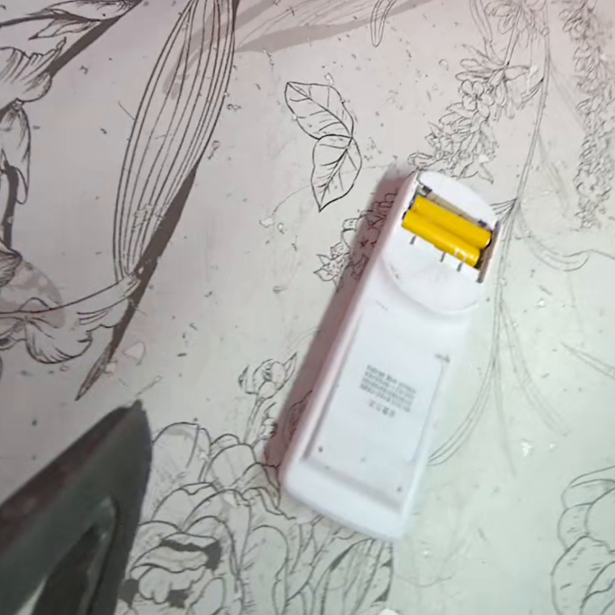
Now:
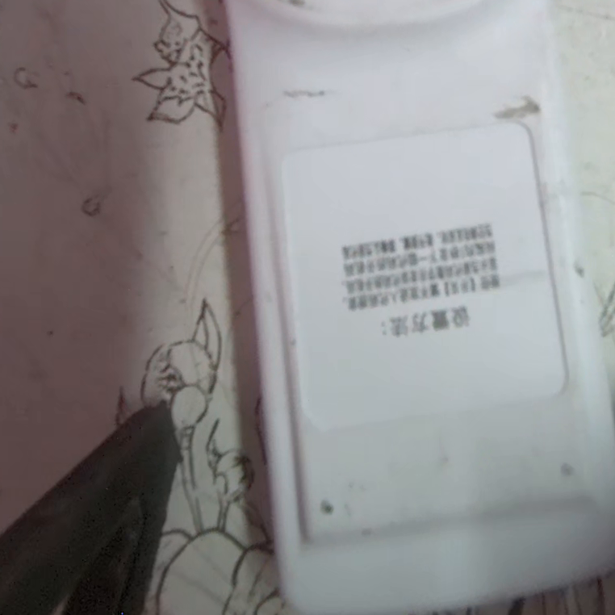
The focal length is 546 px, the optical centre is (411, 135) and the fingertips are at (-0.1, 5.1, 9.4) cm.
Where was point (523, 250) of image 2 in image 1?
[421, 406]
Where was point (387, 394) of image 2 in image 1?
[357, 424]
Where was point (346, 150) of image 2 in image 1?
[385, 333]
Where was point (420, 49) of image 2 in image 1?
[423, 317]
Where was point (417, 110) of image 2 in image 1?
[413, 336]
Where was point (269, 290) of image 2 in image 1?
[337, 363]
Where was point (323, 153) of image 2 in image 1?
[376, 329]
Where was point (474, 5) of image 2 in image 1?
[448, 314]
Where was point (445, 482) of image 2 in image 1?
[360, 467]
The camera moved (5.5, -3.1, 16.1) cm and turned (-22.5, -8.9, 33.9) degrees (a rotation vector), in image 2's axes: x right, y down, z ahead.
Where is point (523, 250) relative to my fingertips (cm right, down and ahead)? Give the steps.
Match in image 1: (421, 406)
Lens distortion: small, but non-square pixels can throw off triangulation
Depth ≈ 8.6 cm
Right of the camera = (x − centre x) × depth / focal length = (523 − 411) × 8.6 / 546 = 1.8 cm
Down from the camera = (y − centre y) × depth / focal length = (250 − 135) × 8.6 / 546 = 1.8 cm
Offset = (right, down, depth) − fingertips = (1.8, 1.8, 8.6) − (-0.1, 5.1, 9.4) = (1.9, -3.3, -0.8) cm
Would the fingertips close on that exact spot? no
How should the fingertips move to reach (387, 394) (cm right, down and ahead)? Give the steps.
Match in image 1: (357, 424)
Lens distortion: small
With the camera's turn undone = (357, 424) rotated by (22.5, 8.9, -33.9) degrees = (535, 159)
Disparity in y = 159 − 394 = -235 px
Pixels from centre = 159 − 135 = 24 px
Depth = (focal length × move down − pixels from centre × move ahead) / disparity = (546 × (-3.1) − 24 × 16.1) / (-235) = (-1692.6 − 386.4) / (-235) = -2079 / (-235) = 8.8 cm
Right of the camera ≈ -0.4 cm
Down from the camera ≈ 3.9 cm
Offset = (right, down, depth) − fingertips = (-0.4, 3.9, 8.8) − (-0.1, 5.1, 9.4) = (-0.3, -1.2, -0.6) cm
Would the fingertips close on that exact spot? maybe
